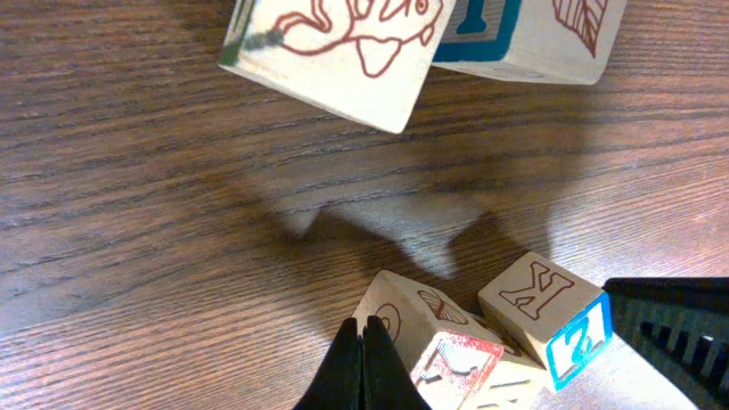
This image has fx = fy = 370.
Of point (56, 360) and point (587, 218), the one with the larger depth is point (587, 218).
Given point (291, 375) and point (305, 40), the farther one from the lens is point (291, 375).
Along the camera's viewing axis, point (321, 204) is 9.8 cm out.
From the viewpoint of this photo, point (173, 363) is 9.4 cm away.
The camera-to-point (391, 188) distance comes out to 10.6 cm.
